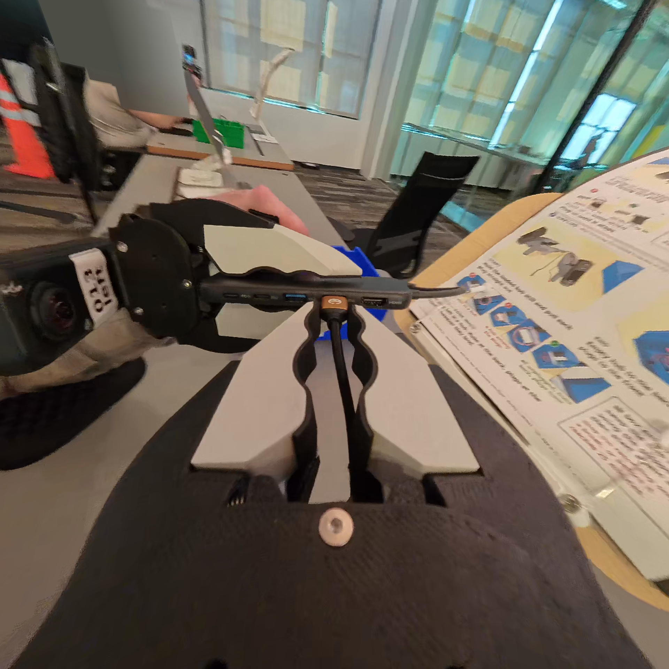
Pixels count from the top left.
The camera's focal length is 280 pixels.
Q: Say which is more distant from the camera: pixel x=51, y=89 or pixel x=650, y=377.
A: Pixel x=51, y=89
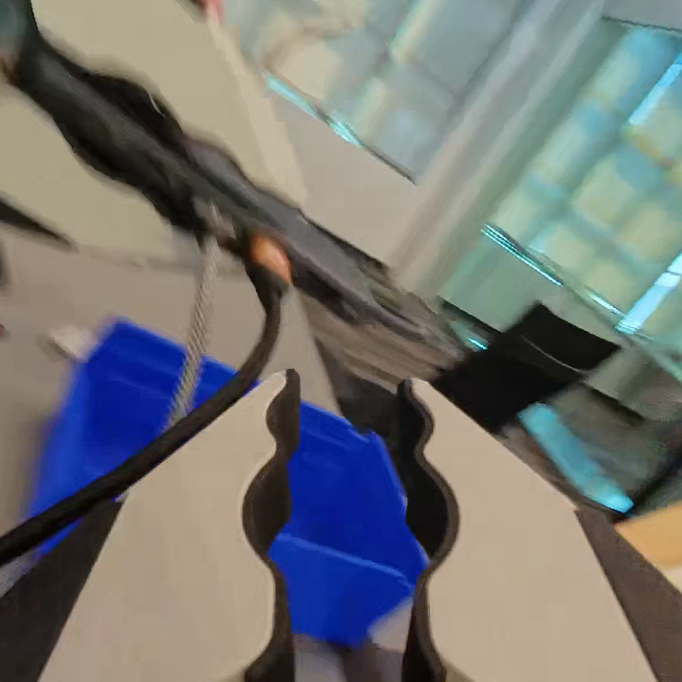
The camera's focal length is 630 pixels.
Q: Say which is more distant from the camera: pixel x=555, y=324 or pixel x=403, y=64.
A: Pixel x=403, y=64
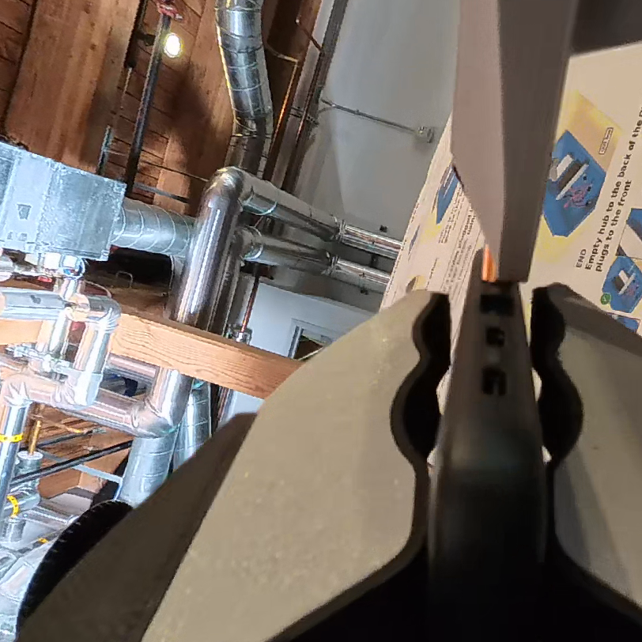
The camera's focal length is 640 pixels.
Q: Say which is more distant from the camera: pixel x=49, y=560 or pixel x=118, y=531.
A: Pixel x=49, y=560
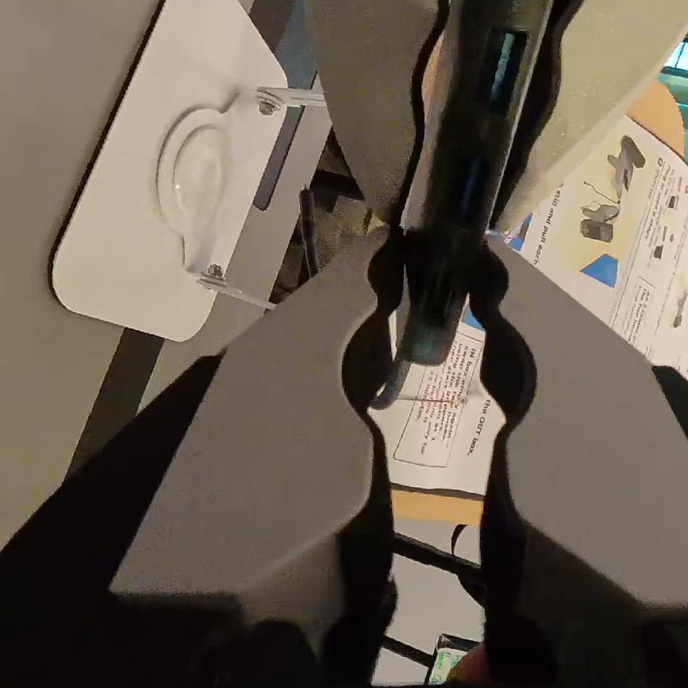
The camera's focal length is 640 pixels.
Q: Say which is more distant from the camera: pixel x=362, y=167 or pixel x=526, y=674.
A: Pixel x=526, y=674
